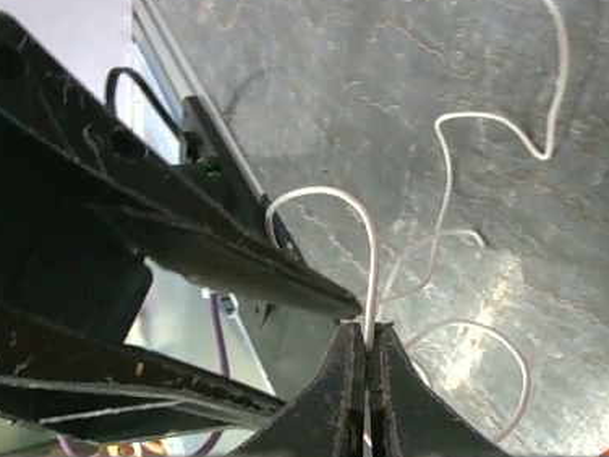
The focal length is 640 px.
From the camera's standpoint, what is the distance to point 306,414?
92 mm

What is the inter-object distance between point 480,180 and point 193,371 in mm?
121

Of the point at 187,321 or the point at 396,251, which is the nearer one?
the point at 396,251

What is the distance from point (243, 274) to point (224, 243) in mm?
15

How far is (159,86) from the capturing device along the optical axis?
2.055 ft

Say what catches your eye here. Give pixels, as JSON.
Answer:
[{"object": "white cable", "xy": [564, 54]}]

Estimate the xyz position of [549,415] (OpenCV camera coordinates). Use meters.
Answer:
(0.083, 0.064, 0.204)

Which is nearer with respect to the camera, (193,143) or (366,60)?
(366,60)

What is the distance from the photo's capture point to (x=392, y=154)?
0.274 metres

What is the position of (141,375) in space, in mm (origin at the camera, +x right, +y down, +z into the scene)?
(-40, 37, 161)

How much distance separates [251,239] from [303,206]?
18.4 centimetres

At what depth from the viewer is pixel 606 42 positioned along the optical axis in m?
0.167

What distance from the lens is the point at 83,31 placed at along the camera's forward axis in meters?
0.682

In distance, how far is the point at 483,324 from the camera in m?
0.229

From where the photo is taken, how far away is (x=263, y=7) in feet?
1.250

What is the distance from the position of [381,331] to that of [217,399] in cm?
5.3

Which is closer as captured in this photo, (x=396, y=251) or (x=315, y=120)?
(x=396, y=251)

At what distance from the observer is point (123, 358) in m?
0.161
